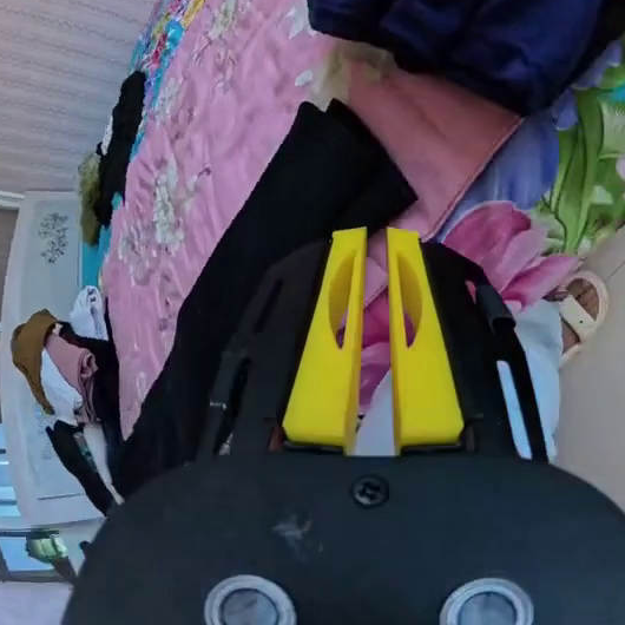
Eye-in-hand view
Taking 12 cm as the threshold, is the spot at (408, 156) beyond it from the camera? Return a boolean.
Answer:
true
Determine the distance from the spot at (464, 238) to the spot at (350, 50). Reply in plain English.
Answer:
~21.1 cm
How far does the spot at (552, 67) lie from the point of view of this shot? Reply in plain English.
Answer:
Estimated at 9.7 cm.
Not the pixel distance, the real one: how far is the spot at (408, 156) from the spot at (578, 331)? Reply in plain English.
Answer:
Best guess: 61.2 cm.
Checking: how far is the spot at (552, 67) from the spot at (464, 84)? Reply in plain English.
Answer:
I get 5.9 cm.
Camera-to-spot at (464, 238) range? Reply in plain English.
Answer:
It's 21.8 cm away.
